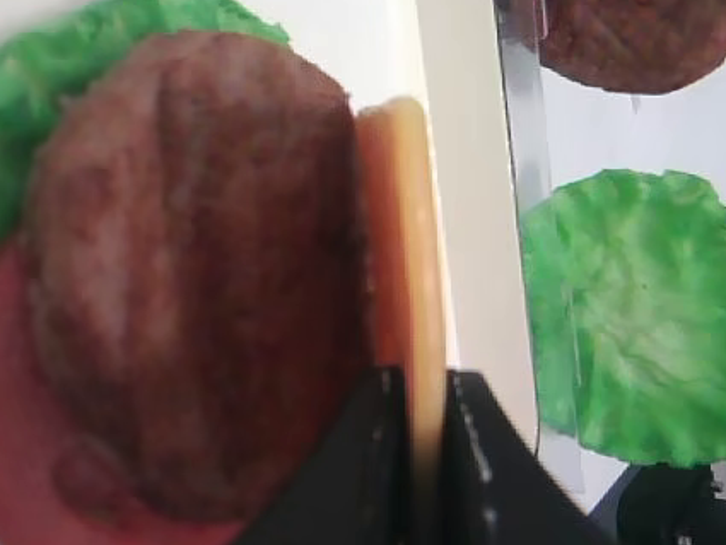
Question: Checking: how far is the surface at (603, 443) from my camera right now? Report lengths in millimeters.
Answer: 333 millimeters.

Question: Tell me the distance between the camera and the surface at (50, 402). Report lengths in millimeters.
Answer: 134 millimeters.

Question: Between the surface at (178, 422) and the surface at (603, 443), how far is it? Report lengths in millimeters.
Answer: 233 millimeters.

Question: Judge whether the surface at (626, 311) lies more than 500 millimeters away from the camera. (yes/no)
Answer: No.

